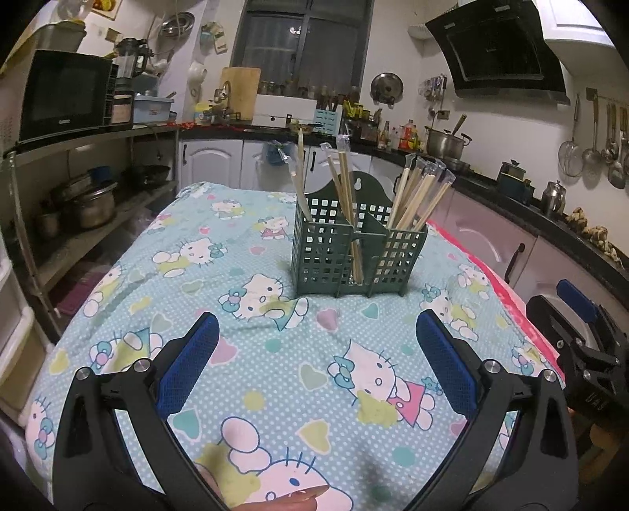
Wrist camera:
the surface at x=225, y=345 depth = 0.225 m.
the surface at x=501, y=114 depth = 0.914 m.
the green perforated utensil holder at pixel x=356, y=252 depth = 0.316 m.
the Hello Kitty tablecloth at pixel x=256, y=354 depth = 0.223 m.
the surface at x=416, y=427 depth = 0.162 m.
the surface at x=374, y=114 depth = 1.770 m.
